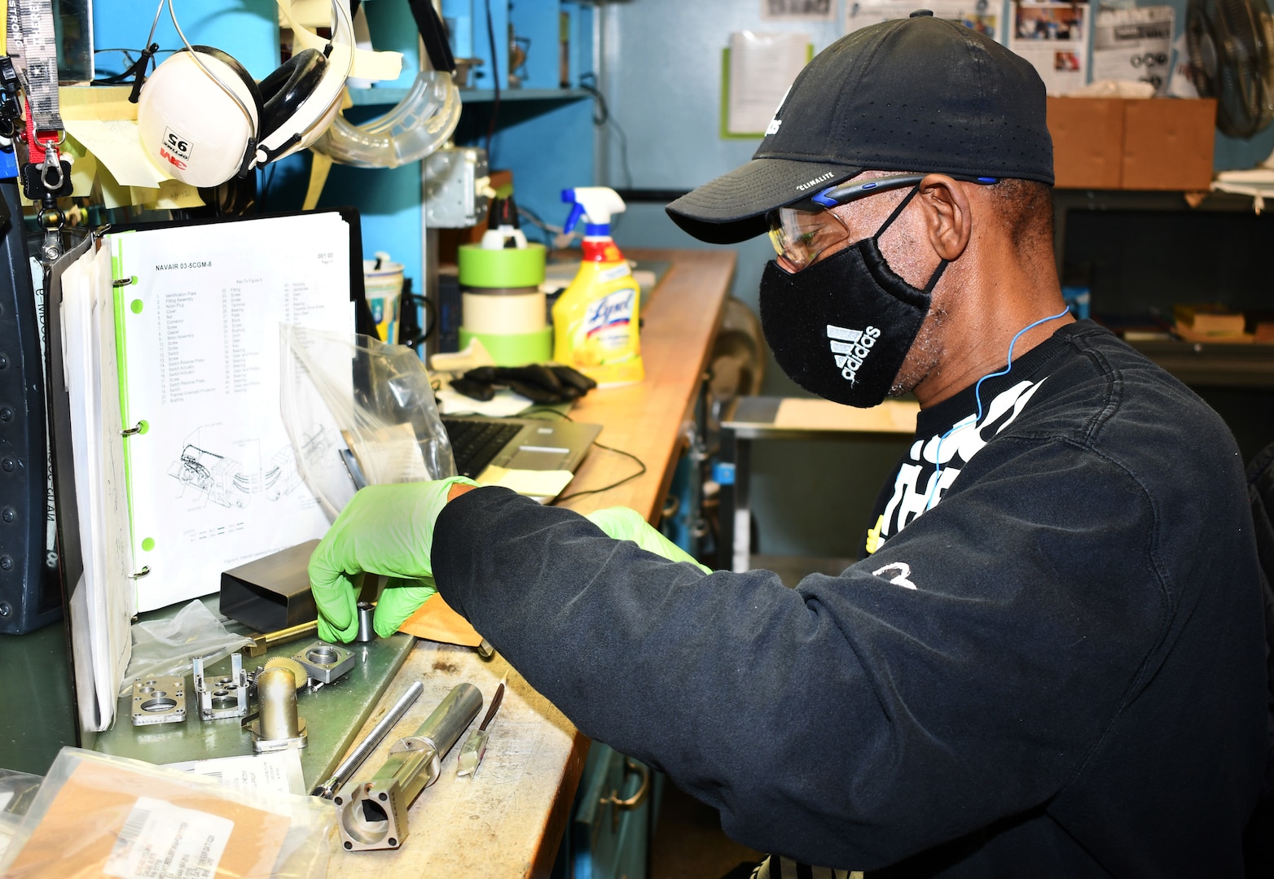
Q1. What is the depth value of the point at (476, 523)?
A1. ~1002 mm.

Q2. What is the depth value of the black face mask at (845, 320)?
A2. ~1105 mm.

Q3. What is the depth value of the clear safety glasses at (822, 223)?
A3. ~1084 mm.

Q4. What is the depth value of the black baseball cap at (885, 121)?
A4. ~1036 mm.

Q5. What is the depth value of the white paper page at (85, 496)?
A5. ~985 mm.

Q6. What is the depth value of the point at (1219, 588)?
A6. ~923 mm.

